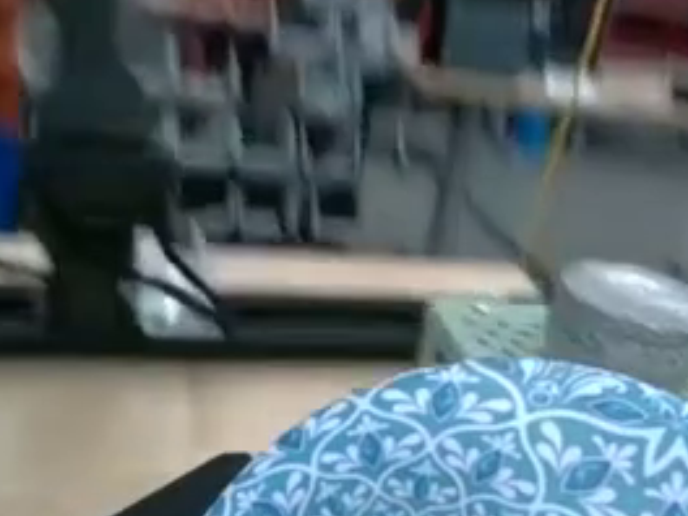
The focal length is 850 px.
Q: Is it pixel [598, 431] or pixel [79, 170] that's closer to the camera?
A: Pixel [598, 431]
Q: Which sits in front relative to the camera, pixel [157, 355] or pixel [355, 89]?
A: Pixel [157, 355]
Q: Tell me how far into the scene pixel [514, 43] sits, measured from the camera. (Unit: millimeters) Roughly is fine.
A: Approximately 2160 mm
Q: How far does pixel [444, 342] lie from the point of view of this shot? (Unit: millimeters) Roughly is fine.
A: Approximately 357 mm
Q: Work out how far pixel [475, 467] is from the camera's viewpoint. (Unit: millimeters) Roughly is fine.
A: Approximately 71 mm
